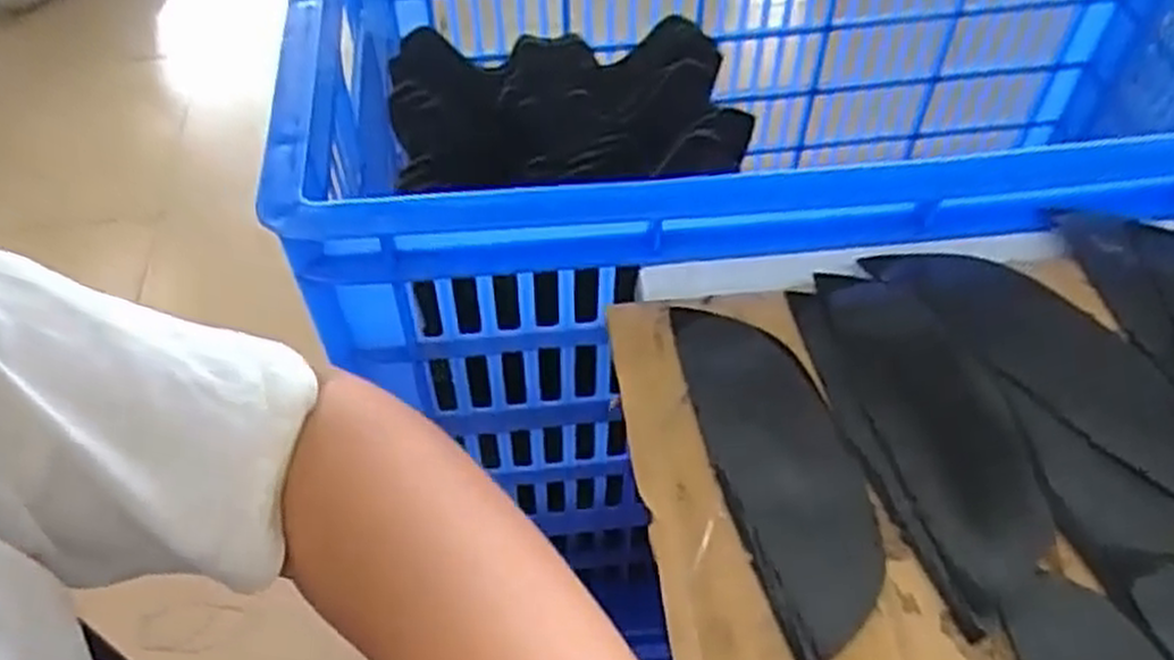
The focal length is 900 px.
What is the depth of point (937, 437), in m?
0.31
